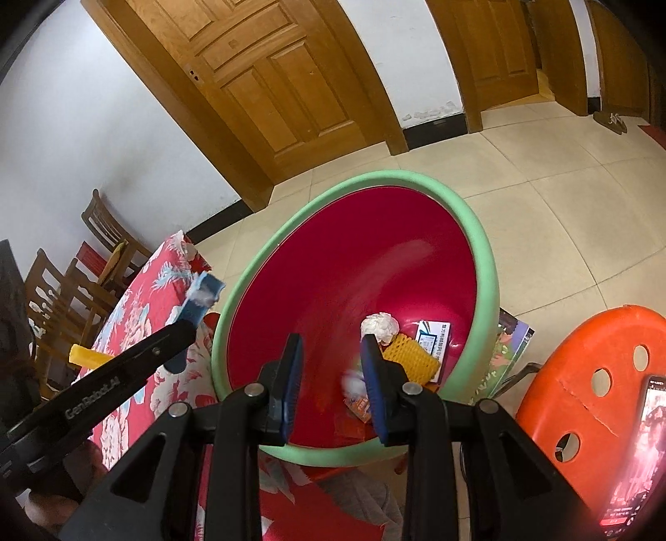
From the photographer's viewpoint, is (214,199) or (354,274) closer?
(354,274)

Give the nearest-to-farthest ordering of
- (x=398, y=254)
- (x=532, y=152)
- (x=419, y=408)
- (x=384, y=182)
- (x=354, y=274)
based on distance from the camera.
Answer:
(x=419, y=408)
(x=384, y=182)
(x=398, y=254)
(x=354, y=274)
(x=532, y=152)

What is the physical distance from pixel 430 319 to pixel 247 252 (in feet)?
3.726

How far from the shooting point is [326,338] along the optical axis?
356mm

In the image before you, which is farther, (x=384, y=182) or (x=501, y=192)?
(x=501, y=192)

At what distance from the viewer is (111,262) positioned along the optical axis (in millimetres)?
1351

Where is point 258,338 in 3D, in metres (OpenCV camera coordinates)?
(-0.079, 0.068, 0.267)

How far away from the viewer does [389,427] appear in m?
0.065

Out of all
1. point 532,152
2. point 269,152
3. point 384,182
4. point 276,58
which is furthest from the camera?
point 269,152

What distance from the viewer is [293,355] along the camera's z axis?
10.1cm

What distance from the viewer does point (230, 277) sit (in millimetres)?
1264

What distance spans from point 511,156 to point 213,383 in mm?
1288

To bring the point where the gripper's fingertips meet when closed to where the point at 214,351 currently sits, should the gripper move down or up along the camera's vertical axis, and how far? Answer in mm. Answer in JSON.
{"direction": "down", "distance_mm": 33}

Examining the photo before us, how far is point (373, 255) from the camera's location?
307 millimetres

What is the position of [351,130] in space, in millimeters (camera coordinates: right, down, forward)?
(118, -829, 1286)

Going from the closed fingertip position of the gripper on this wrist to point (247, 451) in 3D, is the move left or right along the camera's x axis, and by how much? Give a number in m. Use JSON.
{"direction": "left", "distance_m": 0.023}

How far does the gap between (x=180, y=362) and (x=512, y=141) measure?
1430 mm

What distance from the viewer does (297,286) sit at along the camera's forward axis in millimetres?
309

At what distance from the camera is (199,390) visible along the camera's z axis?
0.167m

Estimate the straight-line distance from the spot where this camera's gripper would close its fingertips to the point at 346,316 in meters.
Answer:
0.243

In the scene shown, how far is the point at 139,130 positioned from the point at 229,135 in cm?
57.6

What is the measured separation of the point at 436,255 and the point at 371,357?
0.658 ft

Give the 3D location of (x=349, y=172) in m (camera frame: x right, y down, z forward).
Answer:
(0.099, -0.547, 1.283)

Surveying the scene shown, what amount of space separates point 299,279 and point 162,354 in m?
0.198

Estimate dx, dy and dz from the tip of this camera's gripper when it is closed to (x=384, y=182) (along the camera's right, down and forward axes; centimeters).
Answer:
(4.7, -11.9, 8.6)

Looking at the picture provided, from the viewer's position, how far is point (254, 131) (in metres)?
1.289

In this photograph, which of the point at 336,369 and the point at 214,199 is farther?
the point at 214,199
